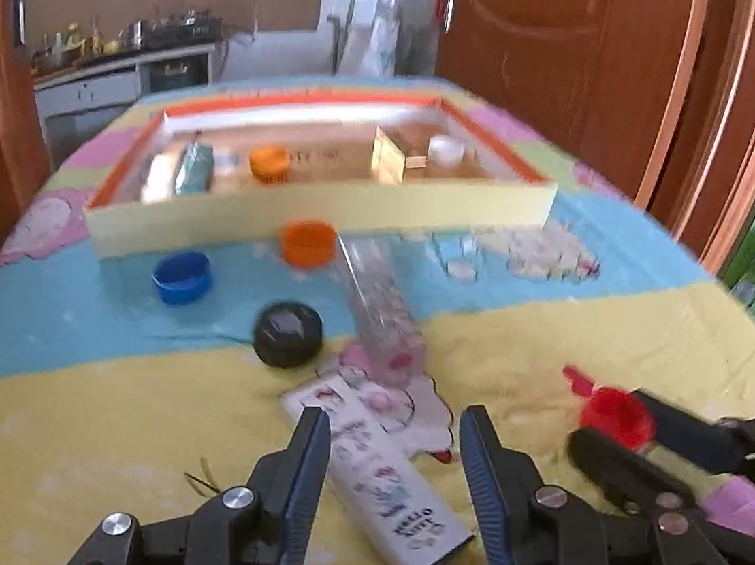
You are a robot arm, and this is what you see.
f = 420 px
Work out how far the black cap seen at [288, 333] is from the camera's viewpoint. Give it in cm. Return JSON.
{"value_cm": 16.4}
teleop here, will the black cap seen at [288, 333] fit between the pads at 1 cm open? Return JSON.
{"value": false}
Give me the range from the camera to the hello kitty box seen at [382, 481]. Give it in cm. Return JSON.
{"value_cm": 12.3}
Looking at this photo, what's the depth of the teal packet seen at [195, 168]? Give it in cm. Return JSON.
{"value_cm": 26.5}
